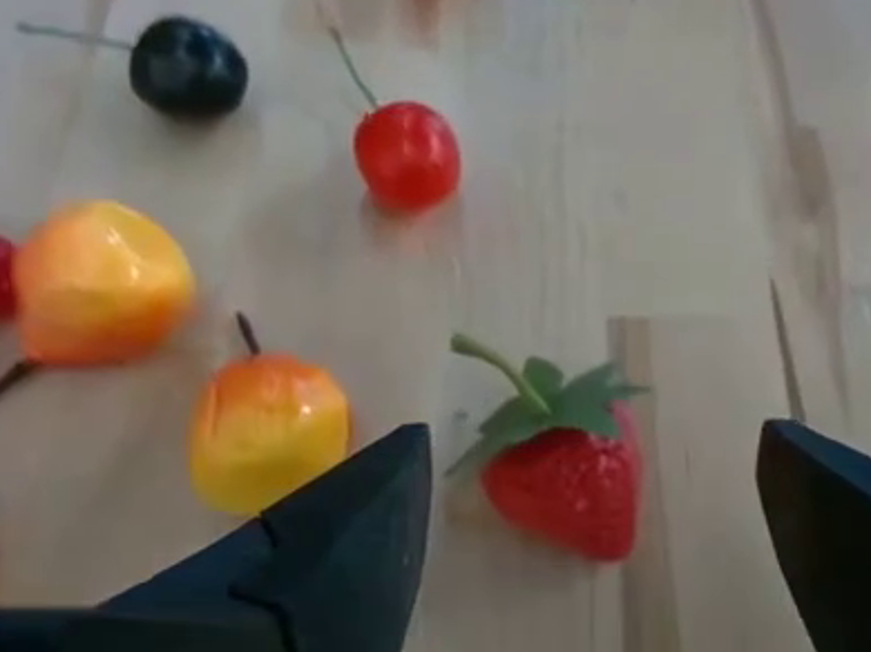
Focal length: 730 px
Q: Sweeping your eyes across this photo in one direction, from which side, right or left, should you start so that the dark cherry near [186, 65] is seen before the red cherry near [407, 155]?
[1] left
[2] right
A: [1] left
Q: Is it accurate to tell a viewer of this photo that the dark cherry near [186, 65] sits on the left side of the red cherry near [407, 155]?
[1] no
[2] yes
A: [2] yes
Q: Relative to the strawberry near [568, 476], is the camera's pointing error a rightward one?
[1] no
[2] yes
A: [1] no
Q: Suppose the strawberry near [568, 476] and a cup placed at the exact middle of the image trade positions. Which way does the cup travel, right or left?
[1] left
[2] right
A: [2] right
